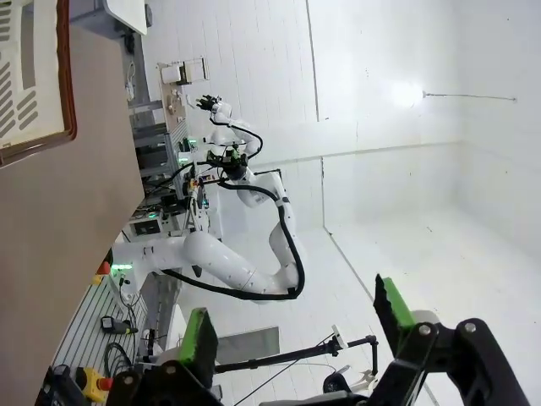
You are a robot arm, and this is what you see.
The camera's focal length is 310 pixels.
Of the surface at (237, 180) and the surface at (479, 52), the one nearer the lens is the surface at (237, 180).
The real-world distance between the surface at (202, 24) and the surface at (115, 349) is approximately 4.05 metres.
Of the surface at (226, 111) and the surface at (115, 349), the camera is farther from the surface at (226, 111).
The offset in depth of the surface at (202, 24) relative to the surface at (168, 241) is 2.56 metres.
distance from the surface at (305, 315) to the surface at (226, 111) is roughly 2.34 metres
The camera sees the surface at (305, 315) at a depth of 3.32 metres.
